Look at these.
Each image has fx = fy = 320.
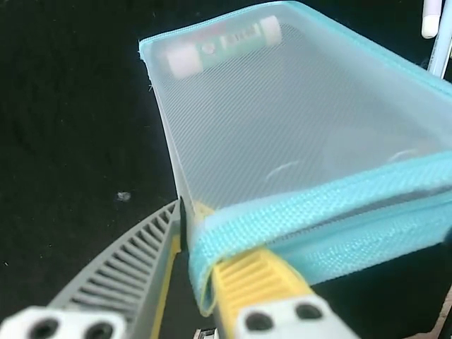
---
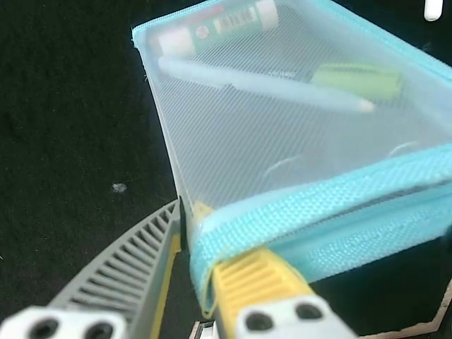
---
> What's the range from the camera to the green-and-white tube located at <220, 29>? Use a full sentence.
The camera is separated from the green-and-white tube located at <220, 29> by 10.4 inches.
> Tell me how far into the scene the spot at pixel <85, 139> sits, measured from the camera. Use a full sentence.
Seen from the camera, the spot at pixel <85, 139> lies at a depth of 12.1 inches.
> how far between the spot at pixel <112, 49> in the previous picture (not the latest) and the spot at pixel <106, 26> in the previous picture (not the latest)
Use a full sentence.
Going straight from the spot at pixel <112, 49> in the previous picture (not the latest) to the spot at pixel <106, 26> in the previous picture (not the latest) covers 1.0 inches.
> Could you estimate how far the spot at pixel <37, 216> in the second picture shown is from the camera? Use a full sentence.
The picture puts the spot at pixel <37, 216> in the second picture shown at a depth of 12.3 inches.
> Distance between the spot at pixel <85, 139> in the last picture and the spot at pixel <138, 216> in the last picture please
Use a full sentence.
The spot at pixel <85, 139> in the last picture and the spot at pixel <138, 216> in the last picture sit about 3.6 inches from each other.
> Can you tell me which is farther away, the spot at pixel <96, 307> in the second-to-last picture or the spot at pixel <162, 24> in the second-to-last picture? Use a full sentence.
Seen from the camera, of the spot at pixel <96, 307> in the second-to-last picture and the spot at pixel <162, 24> in the second-to-last picture the further one is the spot at pixel <162, 24> in the second-to-last picture.
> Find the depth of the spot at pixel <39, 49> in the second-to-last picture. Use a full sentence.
The camera is separated from the spot at pixel <39, 49> in the second-to-last picture by 13.3 inches.
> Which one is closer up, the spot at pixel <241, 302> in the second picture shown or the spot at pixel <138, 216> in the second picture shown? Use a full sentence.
Between the spot at pixel <241, 302> in the second picture shown and the spot at pixel <138, 216> in the second picture shown, the one closer to the camera is the spot at pixel <241, 302> in the second picture shown.
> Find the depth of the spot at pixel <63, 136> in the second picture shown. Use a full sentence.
The camera's distance to the spot at pixel <63, 136> in the second picture shown comes out to 12.2 inches.
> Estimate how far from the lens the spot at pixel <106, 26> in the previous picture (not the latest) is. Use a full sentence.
The picture puts the spot at pixel <106, 26> in the previous picture (not the latest) at a depth of 12.8 inches.
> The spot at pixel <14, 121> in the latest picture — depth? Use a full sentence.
The range from the camera to the spot at pixel <14, 121> in the latest picture is 12.6 inches.
